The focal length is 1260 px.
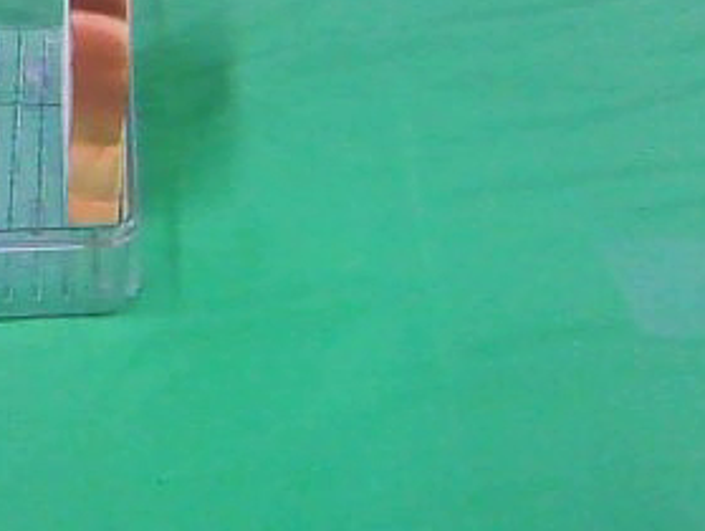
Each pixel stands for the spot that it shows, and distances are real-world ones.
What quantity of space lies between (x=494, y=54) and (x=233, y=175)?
0.452 ft

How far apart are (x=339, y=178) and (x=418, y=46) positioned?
0.09m

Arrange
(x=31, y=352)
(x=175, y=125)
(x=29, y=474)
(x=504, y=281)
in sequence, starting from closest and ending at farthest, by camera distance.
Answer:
1. (x=29, y=474)
2. (x=31, y=352)
3. (x=504, y=281)
4. (x=175, y=125)

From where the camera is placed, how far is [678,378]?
458 millimetres

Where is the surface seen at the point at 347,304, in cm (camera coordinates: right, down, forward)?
(-0.2, 1.4, 46.6)

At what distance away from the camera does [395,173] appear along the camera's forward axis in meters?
0.52

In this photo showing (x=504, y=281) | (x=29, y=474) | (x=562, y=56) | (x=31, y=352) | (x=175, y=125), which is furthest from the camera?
(x=562, y=56)

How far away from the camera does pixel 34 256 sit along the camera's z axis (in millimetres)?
434

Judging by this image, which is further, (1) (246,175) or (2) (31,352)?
(1) (246,175)

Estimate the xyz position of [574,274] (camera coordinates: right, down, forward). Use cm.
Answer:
(8.1, 0.4, 48.7)

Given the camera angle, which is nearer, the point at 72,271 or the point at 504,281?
the point at 72,271

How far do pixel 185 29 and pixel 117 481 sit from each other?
0.24 m

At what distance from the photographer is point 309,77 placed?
1.810 ft

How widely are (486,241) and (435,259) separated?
0.073 ft

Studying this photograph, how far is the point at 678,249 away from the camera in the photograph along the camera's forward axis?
19.74 inches

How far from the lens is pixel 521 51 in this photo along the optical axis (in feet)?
1.89

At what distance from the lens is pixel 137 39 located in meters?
0.56

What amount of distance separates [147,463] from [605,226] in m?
0.20

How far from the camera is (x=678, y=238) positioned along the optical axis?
0.50 meters

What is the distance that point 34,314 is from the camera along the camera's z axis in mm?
445

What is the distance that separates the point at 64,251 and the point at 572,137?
220 mm

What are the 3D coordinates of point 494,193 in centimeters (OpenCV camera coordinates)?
(5.4, -2.8, 51.2)

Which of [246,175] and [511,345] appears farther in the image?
[246,175]
